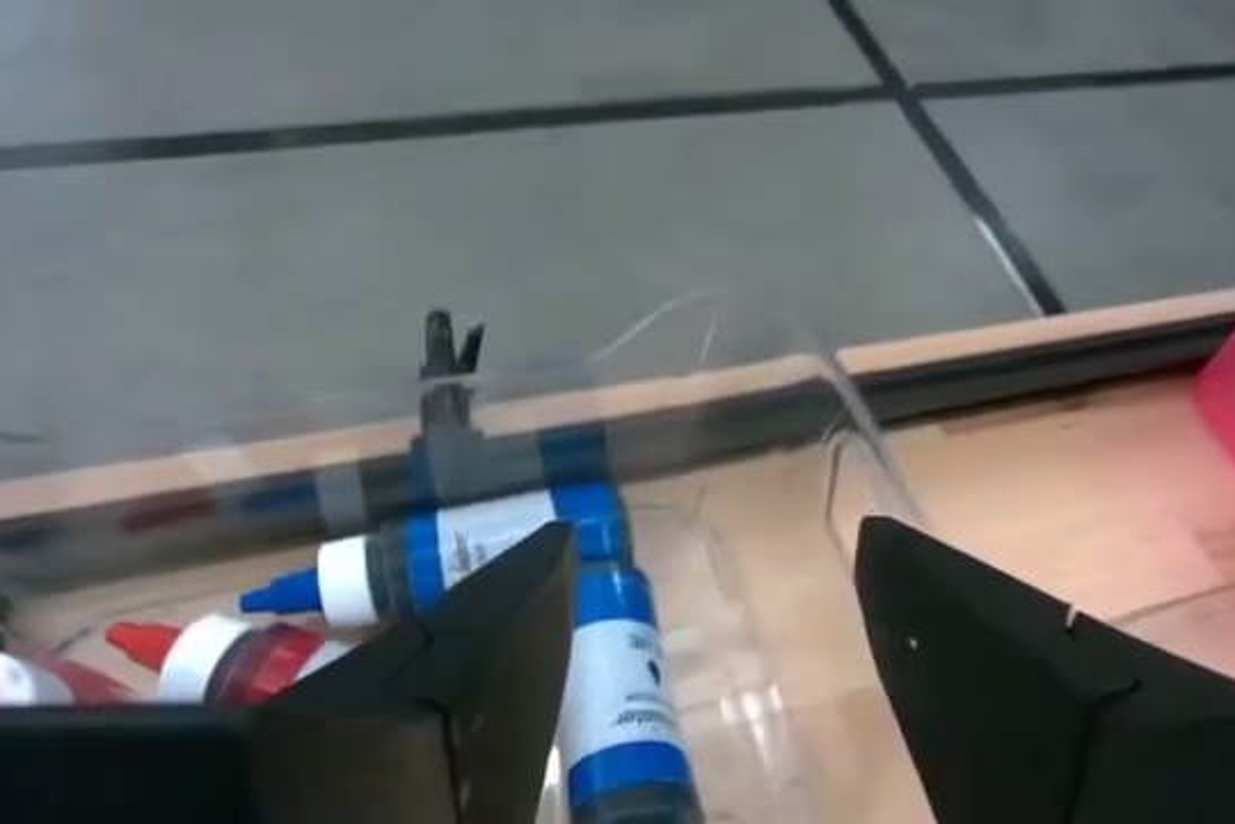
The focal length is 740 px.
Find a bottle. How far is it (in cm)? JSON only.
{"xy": [383, 573], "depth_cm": 22.0}
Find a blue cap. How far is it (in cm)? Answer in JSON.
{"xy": [291, 593], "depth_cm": 22.1}
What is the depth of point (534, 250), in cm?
159.7
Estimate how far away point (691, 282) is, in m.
1.59
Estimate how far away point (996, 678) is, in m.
0.07
